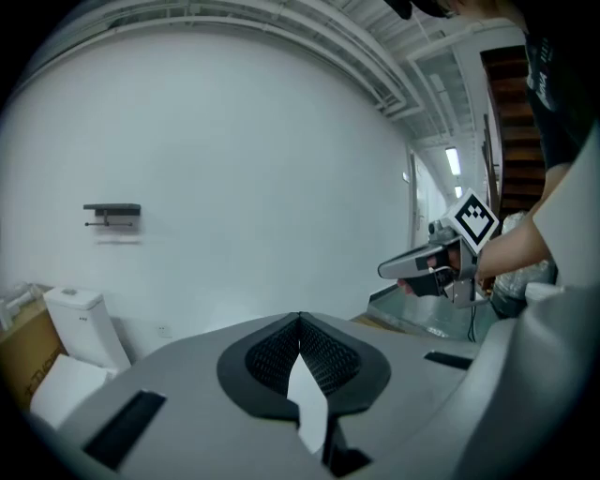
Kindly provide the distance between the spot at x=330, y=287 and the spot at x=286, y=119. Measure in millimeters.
1180mm

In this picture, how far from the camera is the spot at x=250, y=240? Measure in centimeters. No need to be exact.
71cm

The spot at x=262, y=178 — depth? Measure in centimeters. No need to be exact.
71cm

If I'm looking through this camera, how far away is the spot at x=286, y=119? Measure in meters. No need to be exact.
0.73m

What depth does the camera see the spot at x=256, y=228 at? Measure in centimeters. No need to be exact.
72cm

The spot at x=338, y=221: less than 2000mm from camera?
yes

